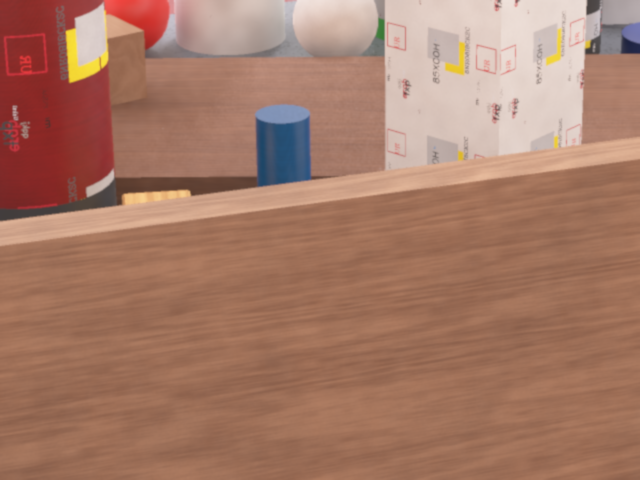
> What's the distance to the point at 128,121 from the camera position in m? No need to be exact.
1.2 metres
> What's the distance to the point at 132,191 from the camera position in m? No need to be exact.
1.1 metres
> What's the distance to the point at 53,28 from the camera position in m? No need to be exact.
1.0 metres
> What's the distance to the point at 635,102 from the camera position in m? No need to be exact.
1.2 metres
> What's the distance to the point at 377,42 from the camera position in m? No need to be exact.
1.4 metres
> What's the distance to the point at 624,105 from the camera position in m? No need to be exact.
1.2 metres
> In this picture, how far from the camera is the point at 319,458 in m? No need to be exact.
0.7 metres
